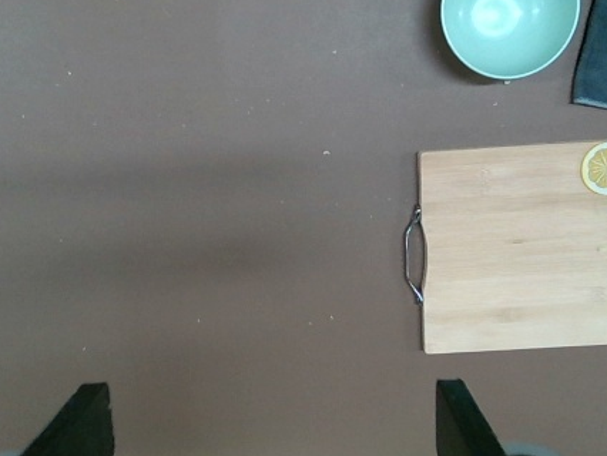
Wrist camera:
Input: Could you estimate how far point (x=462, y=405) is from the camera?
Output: 0.134 metres
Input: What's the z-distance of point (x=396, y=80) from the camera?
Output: 0.582 metres
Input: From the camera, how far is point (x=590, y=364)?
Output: 0.656 metres
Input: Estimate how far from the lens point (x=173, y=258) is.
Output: 0.640 metres
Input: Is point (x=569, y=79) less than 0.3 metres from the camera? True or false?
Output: false
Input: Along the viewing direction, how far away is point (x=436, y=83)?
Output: 0.581 metres
